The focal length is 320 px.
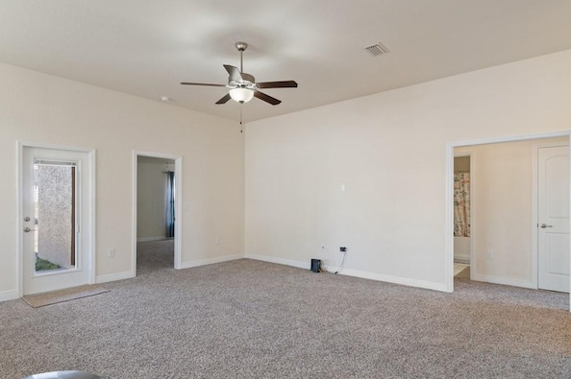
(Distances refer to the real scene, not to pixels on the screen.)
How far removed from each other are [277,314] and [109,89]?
423cm

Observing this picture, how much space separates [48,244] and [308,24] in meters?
4.47

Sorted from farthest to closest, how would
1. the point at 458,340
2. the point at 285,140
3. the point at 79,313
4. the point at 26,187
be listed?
the point at 285,140, the point at 26,187, the point at 79,313, the point at 458,340

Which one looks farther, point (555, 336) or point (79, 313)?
point (79, 313)

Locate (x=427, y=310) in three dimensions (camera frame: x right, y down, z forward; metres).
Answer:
(1.64, 1.40, 3.67)

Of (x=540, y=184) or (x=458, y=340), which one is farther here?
(x=540, y=184)

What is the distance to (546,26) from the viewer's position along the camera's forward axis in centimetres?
317

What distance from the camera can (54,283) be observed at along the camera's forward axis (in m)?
4.45

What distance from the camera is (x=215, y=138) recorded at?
21.6ft

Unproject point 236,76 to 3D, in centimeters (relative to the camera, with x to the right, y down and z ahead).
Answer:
(-48, -112, 319)

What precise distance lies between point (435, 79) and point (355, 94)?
3.95 feet

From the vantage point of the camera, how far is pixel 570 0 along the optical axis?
275 centimetres

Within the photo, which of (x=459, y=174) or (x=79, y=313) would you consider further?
(x=459, y=174)

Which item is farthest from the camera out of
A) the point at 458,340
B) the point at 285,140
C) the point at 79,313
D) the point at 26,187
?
the point at 285,140

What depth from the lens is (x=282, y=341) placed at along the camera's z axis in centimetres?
286

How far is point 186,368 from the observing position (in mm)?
2397

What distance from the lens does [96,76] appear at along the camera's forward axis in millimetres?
4441

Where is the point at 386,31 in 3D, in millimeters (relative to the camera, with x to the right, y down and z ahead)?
(1023, -1598, 3252)

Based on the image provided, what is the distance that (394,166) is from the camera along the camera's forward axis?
500 centimetres

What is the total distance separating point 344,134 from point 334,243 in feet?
6.32

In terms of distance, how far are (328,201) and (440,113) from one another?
228 cm

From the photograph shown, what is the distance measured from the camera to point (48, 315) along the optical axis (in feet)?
11.4

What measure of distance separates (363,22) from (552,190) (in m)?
3.86
